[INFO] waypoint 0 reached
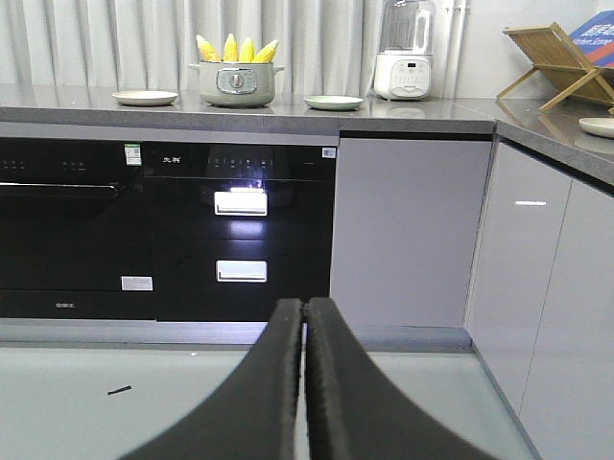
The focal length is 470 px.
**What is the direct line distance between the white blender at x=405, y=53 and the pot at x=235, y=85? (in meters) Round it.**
0.7 m.

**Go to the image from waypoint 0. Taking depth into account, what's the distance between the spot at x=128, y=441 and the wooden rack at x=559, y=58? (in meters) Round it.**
1.8 m.

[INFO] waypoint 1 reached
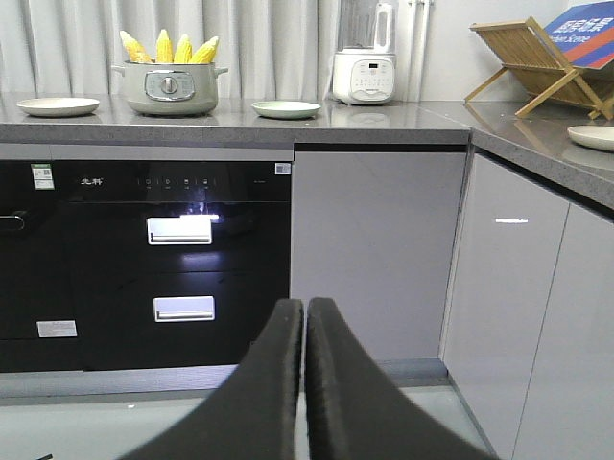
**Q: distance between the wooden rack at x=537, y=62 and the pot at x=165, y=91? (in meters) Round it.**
1.1 m.

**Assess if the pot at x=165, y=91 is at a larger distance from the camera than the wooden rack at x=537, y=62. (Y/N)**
N.

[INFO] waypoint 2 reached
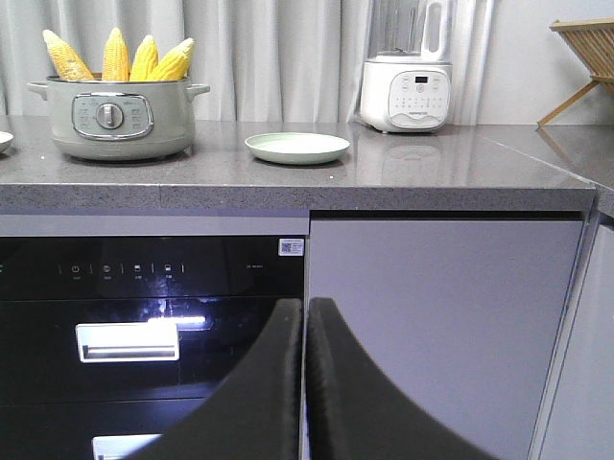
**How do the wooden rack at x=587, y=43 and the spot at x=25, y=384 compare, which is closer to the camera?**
The spot at x=25, y=384.

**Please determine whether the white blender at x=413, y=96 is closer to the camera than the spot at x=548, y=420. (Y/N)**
N.

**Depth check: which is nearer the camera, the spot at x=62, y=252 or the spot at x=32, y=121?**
The spot at x=62, y=252.

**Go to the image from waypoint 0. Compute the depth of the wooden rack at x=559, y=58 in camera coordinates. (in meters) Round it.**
1.6 m.

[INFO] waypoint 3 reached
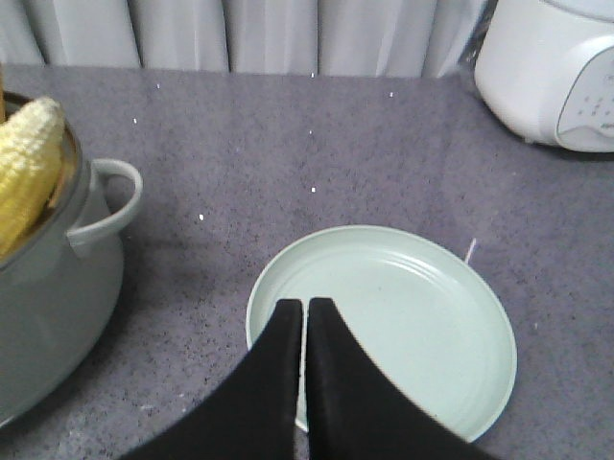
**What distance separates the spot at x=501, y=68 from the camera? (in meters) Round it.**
0.6 m.

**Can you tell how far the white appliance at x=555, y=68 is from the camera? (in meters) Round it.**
0.5 m.

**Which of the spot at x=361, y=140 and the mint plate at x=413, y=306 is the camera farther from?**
The spot at x=361, y=140.

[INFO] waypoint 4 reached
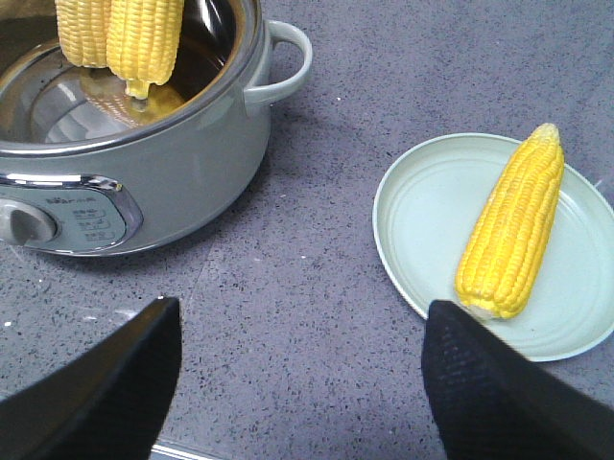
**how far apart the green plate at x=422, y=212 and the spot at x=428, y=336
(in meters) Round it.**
0.3 m.

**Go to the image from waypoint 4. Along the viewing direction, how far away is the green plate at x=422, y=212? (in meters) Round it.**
0.4 m.

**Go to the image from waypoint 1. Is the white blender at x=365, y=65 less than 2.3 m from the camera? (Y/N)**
Y.

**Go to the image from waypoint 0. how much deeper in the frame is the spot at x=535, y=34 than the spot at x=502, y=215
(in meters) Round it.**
0.3 m.

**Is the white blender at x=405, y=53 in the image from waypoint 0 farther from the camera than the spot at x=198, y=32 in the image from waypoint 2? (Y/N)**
Y.

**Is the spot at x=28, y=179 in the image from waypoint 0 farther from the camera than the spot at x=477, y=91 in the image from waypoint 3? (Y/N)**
Y.

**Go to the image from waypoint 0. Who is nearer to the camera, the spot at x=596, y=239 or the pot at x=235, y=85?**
The spot at x=596, y=239.

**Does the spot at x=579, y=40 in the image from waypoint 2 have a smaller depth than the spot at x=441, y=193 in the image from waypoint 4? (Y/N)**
N.

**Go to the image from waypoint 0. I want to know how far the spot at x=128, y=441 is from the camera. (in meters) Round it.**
1.3 m.

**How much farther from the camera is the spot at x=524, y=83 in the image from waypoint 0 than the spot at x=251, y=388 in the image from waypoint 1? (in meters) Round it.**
1.9 m.

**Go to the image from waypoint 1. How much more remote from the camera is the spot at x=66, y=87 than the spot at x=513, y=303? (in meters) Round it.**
0.7 m.

